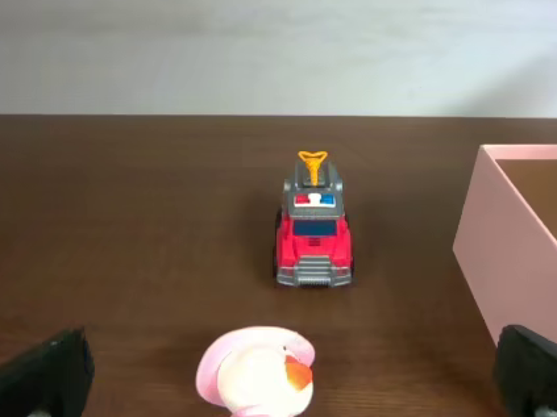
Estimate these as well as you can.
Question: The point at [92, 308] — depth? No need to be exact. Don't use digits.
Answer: thirty-three centimetres

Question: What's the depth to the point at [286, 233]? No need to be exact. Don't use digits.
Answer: thirty-three centimetres

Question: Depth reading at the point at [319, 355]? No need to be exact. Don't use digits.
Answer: twenty-nine centimetres

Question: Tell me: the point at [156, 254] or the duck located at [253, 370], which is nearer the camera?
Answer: the duck located at [253, 370]

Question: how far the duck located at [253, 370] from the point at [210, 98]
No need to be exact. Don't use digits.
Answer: forty-seven centimetres

